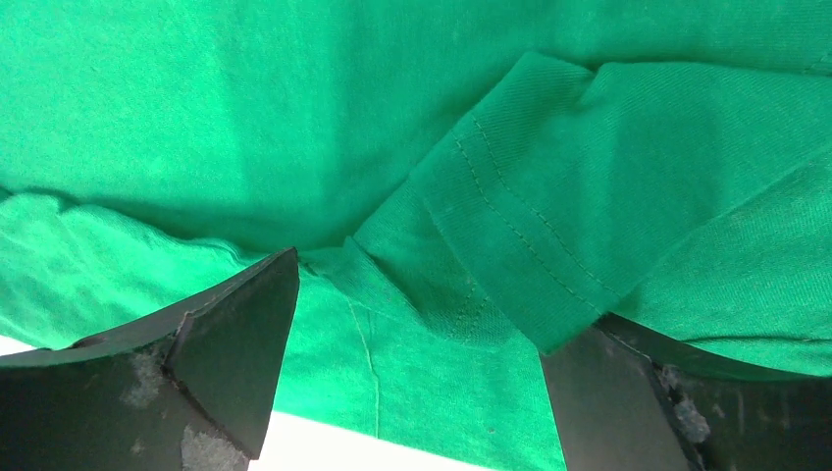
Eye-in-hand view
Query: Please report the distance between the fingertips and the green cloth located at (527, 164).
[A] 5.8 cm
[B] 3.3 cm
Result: A
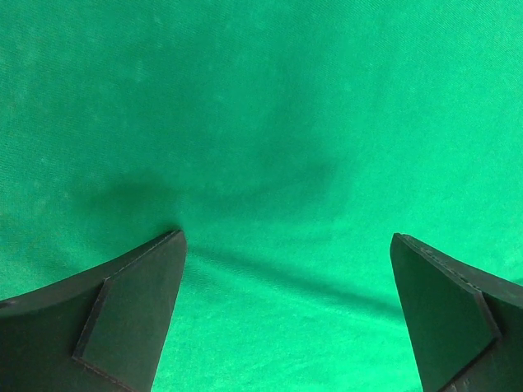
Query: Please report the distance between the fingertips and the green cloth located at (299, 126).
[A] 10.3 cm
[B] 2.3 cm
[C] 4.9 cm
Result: C
